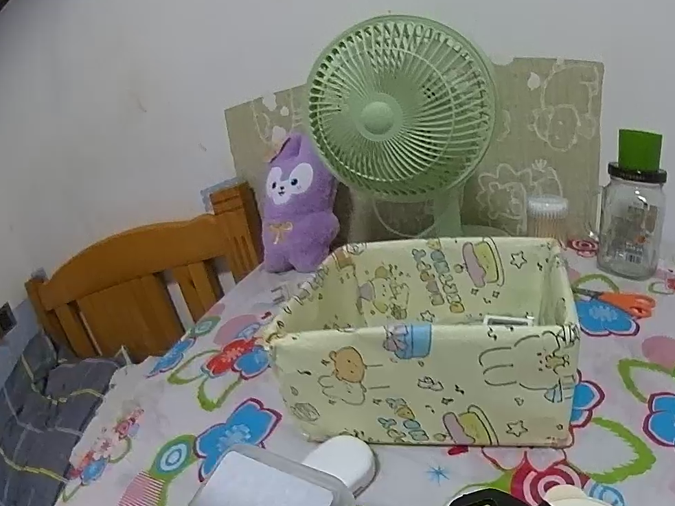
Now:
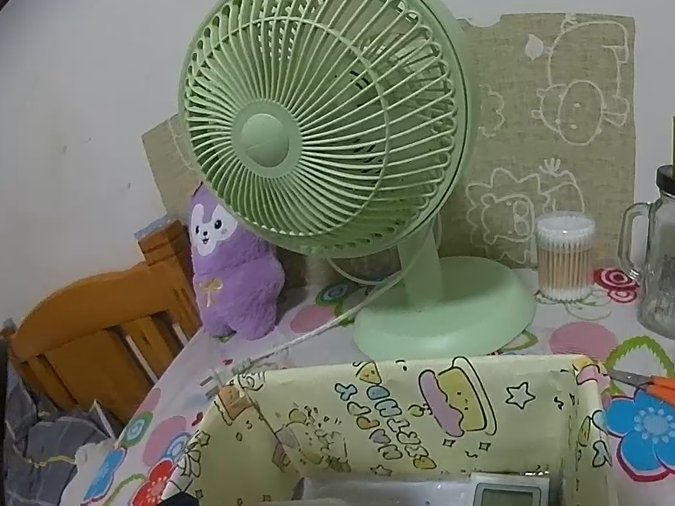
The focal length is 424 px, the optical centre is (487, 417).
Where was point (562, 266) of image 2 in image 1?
[545, 230]
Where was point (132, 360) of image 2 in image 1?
[171, 306]
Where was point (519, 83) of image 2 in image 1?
[522, 105]
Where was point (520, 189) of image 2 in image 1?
[517, 180]
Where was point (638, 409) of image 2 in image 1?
[592, 306]
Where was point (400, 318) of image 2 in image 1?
hidden
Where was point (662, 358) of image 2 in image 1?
[611, 285]
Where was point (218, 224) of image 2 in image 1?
[294, 182]
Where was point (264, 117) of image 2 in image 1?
[380, 104]
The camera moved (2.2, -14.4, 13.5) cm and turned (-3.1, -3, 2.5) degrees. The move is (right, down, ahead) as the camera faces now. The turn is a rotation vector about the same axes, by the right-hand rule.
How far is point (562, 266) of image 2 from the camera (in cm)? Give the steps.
Match in image 1: (545, 230)
Lens distortion: too large to triangulate
Depth ≈ 36.7 cm
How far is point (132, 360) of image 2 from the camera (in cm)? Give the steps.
Match in image 1: (171, 306)
Lens distortion: too large to triangulate
Depth ≈ 60.4 cm
